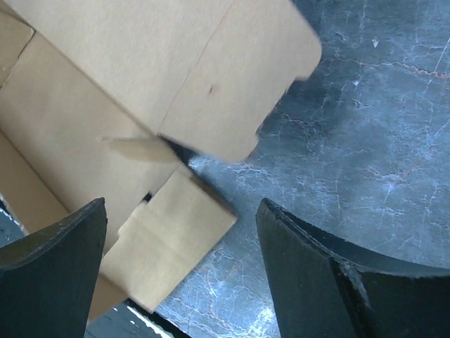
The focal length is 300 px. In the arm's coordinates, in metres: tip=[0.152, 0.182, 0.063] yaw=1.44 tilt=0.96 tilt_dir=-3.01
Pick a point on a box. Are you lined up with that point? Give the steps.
Box: pixel (99, 75)
Going straight down, the gripper lands at: (204, 198)
Error right in the image ~ -0.052 m
Error up in the image ~ 0.071 m
Image right, in the arm's axes = (cos(yaw), sin(yaw)) = (cos(1.44), sin(1.44)) = (0.130, 0.991)
Image up, in the arm's axes = (-sin(yaw), cos(yaw)) = (-0.991, 0.130)
Move = error right * image right + error up * image up = -0.052 * (0.130, 0.991) + 0.071 * (-0.991, 0.130) = (-0.077, -0.042) m
Goal = tip + move = (0.152, 0.182) + (-0.077, -0.042) = (0.075, 0.140) m
Distance to move = sqrt((-0.077)**2 + (-0.042)**2) = 0.088 m
Lined up (within 0.02 m)? 0.088 >= 0.02, so no
